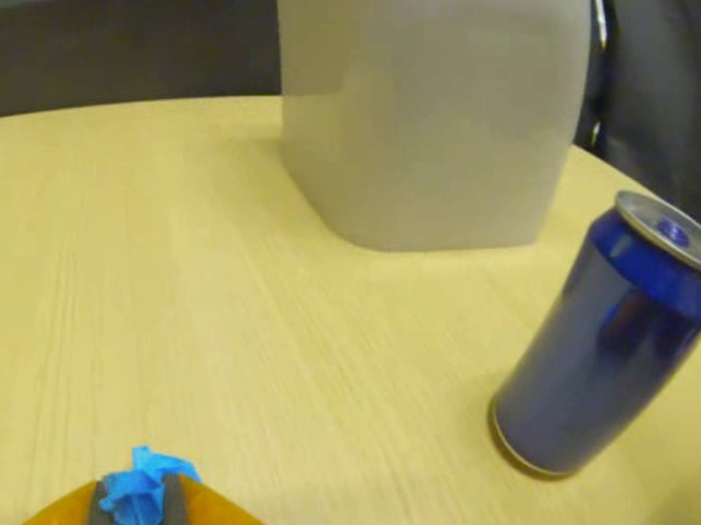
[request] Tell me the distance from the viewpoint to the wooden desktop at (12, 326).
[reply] 7.8in
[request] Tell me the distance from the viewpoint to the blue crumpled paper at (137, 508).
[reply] 4.2in
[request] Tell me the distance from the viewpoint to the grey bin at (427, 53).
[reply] 9.7in
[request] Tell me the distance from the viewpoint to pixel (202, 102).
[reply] 24.6in
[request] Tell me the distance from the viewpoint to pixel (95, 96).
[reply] 23.0in
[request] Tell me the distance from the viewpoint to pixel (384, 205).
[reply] 12.1in
